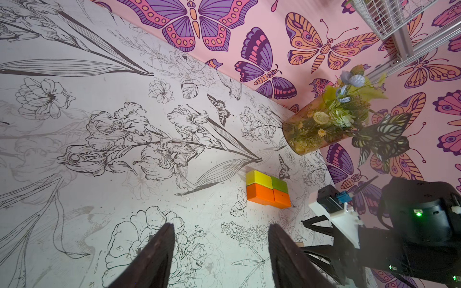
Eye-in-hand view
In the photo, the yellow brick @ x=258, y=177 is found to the right of the gripper.
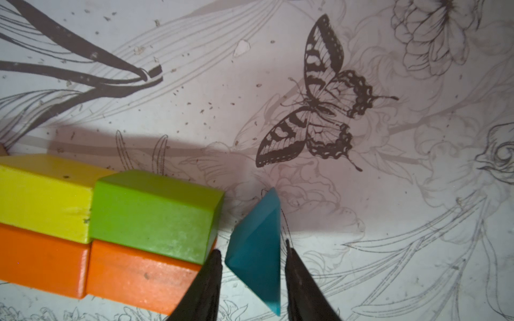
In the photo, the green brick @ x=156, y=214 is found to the left of the gripper.
